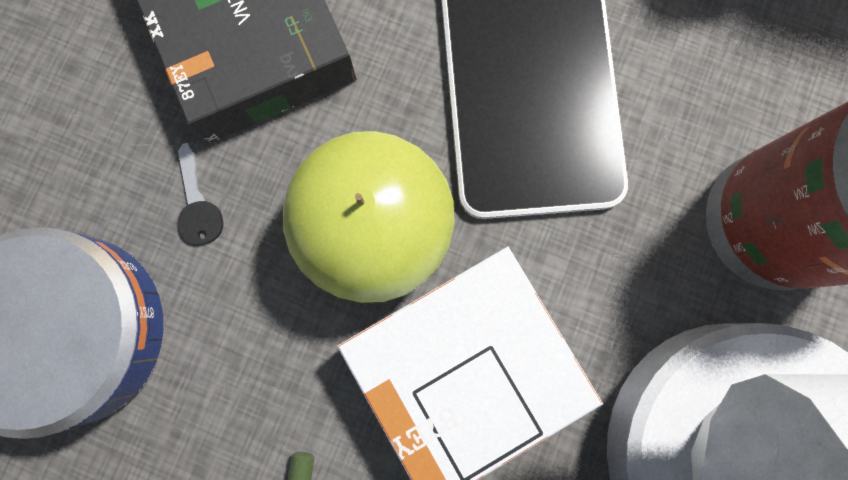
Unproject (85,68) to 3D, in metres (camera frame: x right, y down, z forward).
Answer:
(-0.164, -0.083, 0.299)

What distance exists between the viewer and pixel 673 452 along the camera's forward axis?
240mm

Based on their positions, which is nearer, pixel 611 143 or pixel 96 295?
pixel 96 295

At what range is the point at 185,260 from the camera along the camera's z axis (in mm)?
286

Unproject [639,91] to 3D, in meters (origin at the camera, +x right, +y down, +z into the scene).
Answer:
(0.103, -0.071, 0.296)

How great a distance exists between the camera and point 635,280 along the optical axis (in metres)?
0.284

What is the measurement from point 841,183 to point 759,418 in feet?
0.272

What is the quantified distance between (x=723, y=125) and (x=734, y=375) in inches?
4.74

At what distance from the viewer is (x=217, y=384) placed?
0.279m

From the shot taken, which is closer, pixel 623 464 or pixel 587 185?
pixel 623 464

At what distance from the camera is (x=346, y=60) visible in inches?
10.74

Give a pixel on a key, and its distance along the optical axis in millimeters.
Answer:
[197, 206], 287 millimeters

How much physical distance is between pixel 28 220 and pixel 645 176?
0.290 metres

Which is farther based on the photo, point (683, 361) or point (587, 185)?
point (587, 185)

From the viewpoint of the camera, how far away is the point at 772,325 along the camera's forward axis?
25.0cm

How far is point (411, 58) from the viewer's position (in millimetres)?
299

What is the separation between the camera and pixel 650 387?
0.246m

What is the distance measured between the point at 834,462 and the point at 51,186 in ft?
1.038
